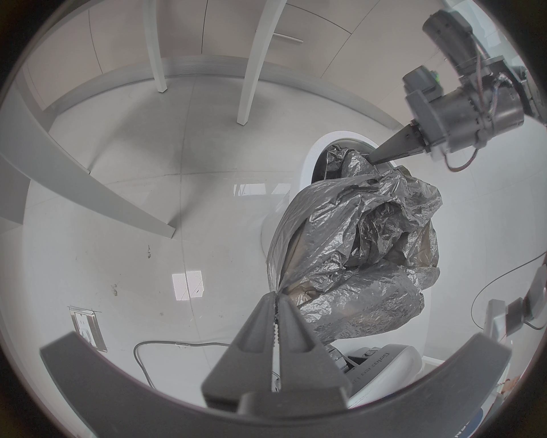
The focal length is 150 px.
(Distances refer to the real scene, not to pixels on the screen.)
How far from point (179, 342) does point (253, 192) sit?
1.322 ft

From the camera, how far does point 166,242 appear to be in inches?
11.00

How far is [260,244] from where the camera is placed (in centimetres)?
35.0

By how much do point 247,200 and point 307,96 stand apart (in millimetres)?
610

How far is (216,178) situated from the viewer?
1.147 ft

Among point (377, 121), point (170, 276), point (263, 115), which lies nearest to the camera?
point (170, 276)

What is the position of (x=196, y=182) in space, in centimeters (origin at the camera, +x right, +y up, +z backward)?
(-18.8, 8.9, -33.1)

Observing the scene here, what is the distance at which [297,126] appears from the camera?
1.592ft

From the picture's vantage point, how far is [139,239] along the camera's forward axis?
25.8 cm

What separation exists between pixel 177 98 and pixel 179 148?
22.9cm

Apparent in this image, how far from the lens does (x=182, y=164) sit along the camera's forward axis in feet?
1.073

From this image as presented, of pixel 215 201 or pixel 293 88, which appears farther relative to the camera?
pixel 293 88

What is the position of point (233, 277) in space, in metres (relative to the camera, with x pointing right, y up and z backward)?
(-0.088, -0.130, -0.310)

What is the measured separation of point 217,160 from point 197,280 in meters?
0.300

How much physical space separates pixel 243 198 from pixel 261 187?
58 mm

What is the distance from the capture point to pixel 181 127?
343 mm

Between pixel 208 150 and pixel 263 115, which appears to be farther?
pixel 263 115

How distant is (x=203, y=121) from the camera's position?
0.369m

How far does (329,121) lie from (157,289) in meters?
0.836

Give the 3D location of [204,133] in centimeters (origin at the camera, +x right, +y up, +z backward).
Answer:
(-19.7, 24.7, -36.4)

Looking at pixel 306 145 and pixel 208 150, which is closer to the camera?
pixel 208 150

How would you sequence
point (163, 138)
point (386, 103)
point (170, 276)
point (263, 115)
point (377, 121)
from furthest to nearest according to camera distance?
point (377, 121) → point (386, 103) → point (263, 115) → point (163, 138) → point (170, 276)

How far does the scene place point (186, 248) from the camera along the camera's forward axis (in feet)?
0.956
